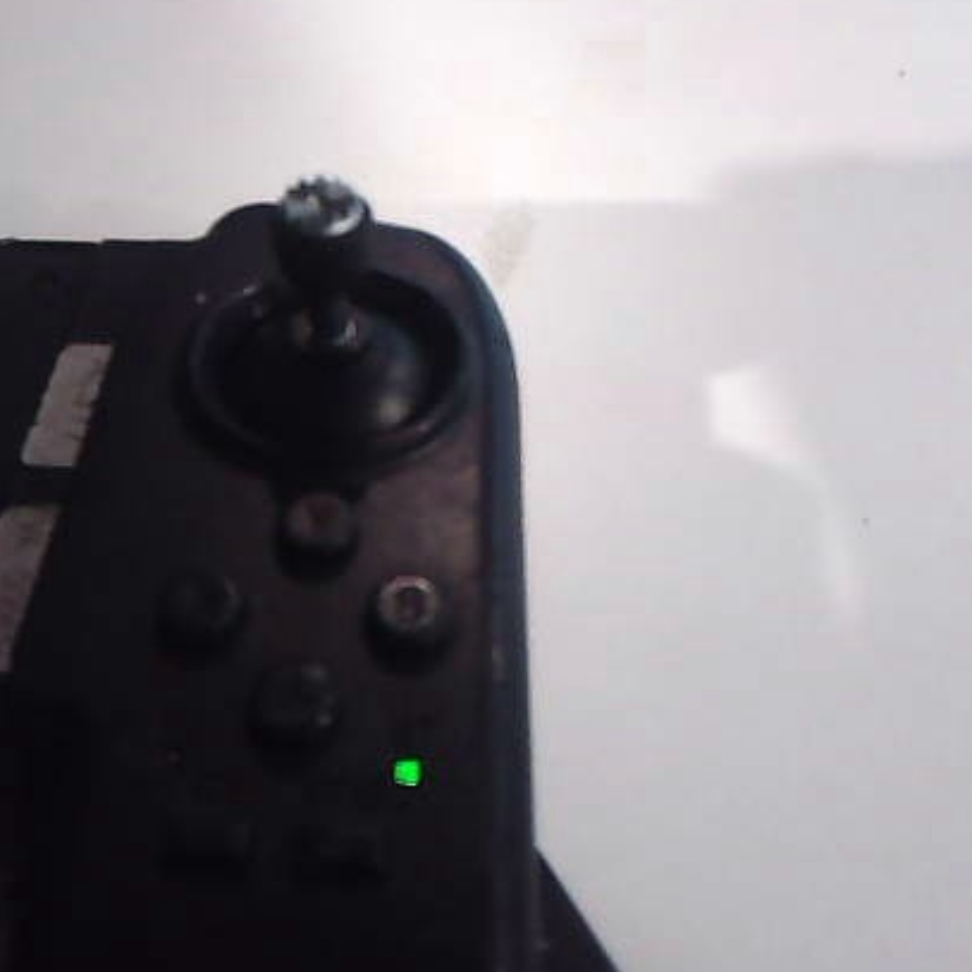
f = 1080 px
distance from camera to the green light at [407, 774]: 9 cm.
sideways move to the green light at [407, 774]: 1 cm to the right.
Cam view up-or-down from the gripper's centerline for the green light at [407, 774]: Up.
